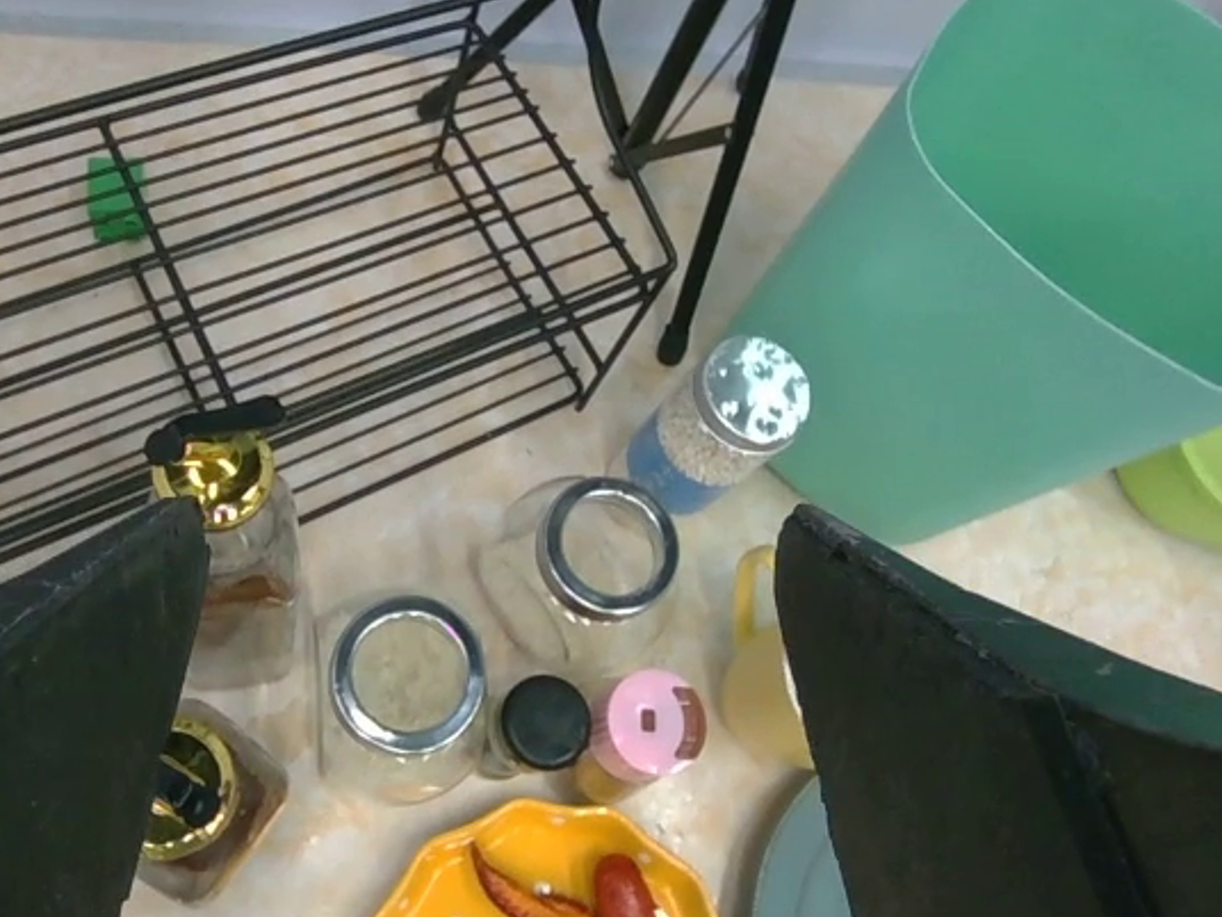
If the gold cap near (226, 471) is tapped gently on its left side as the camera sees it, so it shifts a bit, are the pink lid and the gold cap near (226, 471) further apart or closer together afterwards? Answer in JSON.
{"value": "closer together"}
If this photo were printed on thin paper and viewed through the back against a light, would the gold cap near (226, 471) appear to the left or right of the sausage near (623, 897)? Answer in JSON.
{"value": "right"}
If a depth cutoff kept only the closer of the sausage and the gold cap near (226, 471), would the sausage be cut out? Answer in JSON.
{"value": "yes"}
